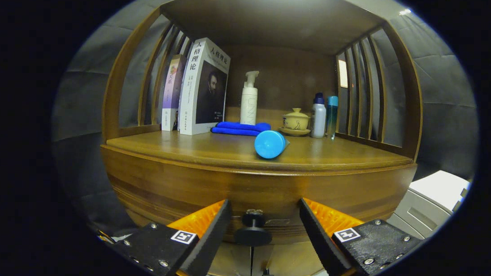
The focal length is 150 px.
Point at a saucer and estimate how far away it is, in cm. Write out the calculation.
Position in the image: (293, 132)
Opposite edges: (278, 130), (308, 133)
Span in pixels = √((308 - 278)² + (133 - 130)²) = 30 px
Actual span ≈ 8.0 cm
Depth = focal length × actual span / span in pixels = 150 × 8.0 / 30 = 40.0 cm
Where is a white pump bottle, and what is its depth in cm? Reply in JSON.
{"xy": [249, 90], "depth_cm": 37.4}
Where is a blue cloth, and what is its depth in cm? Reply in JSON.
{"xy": [228, 127], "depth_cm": 34.3}
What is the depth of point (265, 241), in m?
0.104
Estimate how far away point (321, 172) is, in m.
0.141
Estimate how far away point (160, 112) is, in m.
0.303
